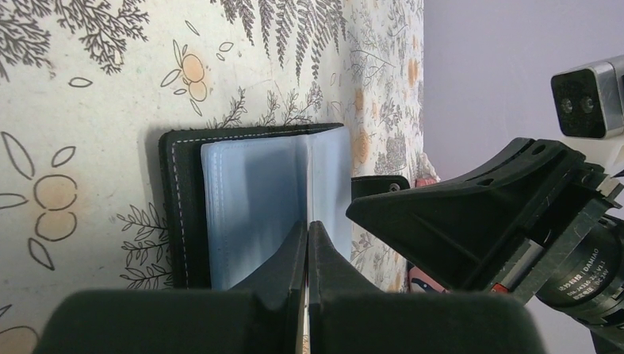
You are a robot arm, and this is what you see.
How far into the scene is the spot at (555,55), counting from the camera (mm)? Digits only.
532

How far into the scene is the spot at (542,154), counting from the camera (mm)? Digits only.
178

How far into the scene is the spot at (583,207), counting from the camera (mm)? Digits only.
166

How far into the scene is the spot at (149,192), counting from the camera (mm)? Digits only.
106

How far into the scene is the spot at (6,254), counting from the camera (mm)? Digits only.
74

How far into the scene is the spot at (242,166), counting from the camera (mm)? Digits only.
131

